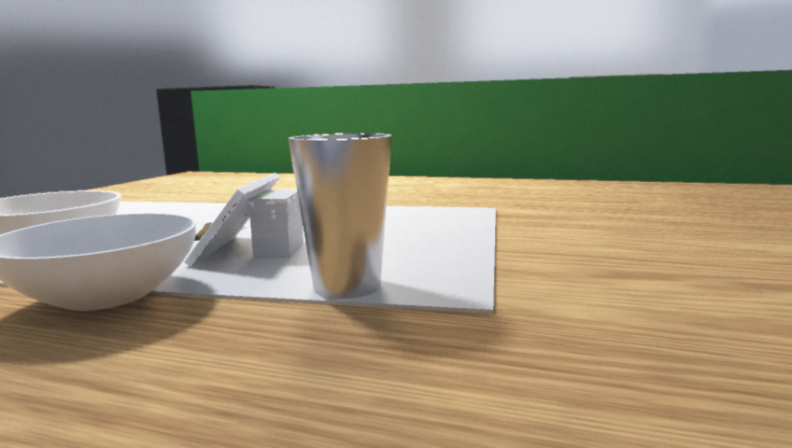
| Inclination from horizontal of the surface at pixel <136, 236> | 60° |
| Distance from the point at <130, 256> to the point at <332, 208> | 117 millimetres |
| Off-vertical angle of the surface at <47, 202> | 18° |
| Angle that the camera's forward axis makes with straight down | 77° |
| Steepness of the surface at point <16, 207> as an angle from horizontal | 69° |
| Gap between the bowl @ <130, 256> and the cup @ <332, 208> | 72 millimetres |
